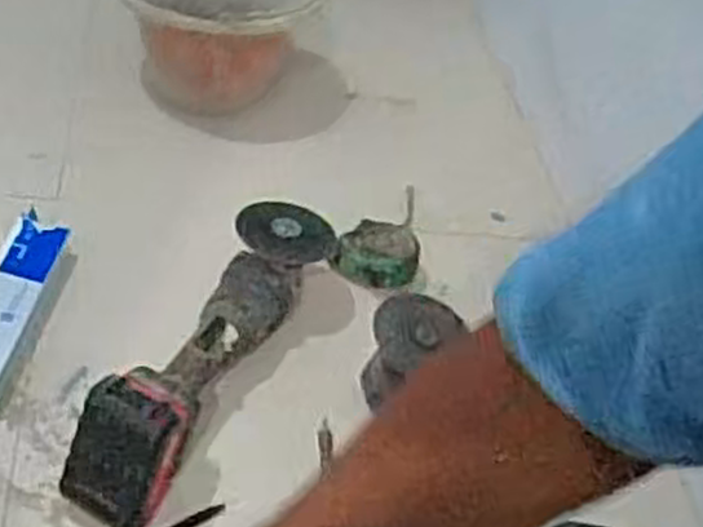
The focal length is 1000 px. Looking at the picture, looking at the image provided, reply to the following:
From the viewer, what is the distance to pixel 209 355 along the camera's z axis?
91.9cm

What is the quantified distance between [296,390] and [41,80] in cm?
52.5

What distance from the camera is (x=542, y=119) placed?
1.46m

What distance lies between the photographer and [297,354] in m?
1.03

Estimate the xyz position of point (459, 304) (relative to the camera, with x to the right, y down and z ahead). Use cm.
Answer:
(10.4, 3.9, 113.9)

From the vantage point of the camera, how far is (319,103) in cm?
130.3

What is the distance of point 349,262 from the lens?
1084mm

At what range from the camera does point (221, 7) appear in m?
1.25

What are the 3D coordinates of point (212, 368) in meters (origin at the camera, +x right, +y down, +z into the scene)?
(-0.128, 0.095, 0.920)

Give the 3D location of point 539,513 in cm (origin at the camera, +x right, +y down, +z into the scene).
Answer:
(8.2, 11.7, 53.7)

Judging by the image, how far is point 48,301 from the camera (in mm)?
982

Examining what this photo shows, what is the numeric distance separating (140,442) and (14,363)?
0.629 feet

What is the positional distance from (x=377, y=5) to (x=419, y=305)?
1.533 ft

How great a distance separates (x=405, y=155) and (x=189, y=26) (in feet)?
1.25

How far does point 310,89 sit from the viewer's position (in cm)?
129.0

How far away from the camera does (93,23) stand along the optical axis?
1.22 metres

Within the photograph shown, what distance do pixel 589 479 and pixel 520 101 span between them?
97.0cm

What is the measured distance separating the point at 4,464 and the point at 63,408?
8.0 cm
